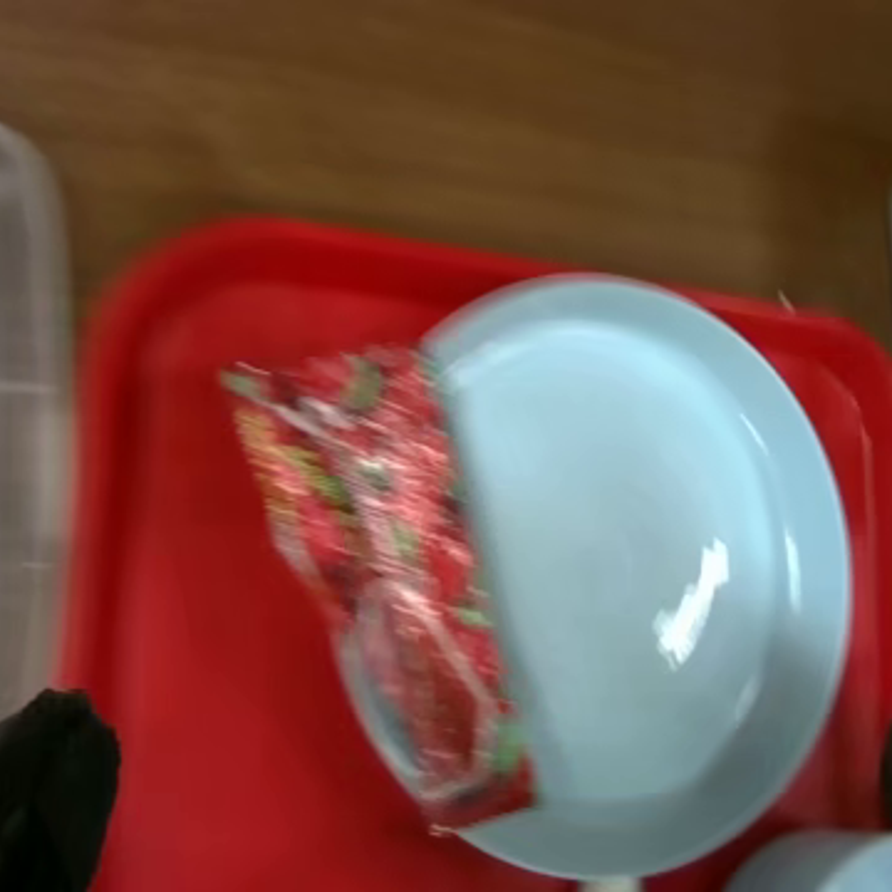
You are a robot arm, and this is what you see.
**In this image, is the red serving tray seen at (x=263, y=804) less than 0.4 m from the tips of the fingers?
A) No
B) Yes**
B

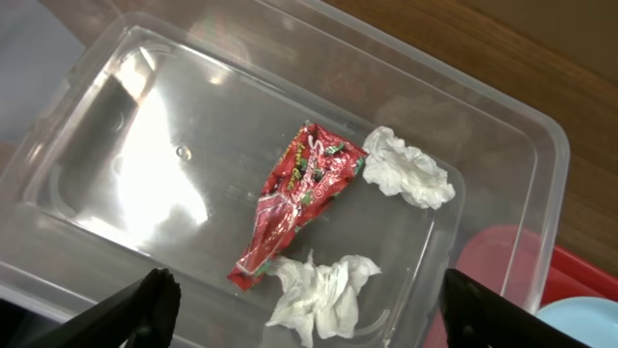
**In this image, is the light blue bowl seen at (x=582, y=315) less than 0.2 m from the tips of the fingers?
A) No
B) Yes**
A

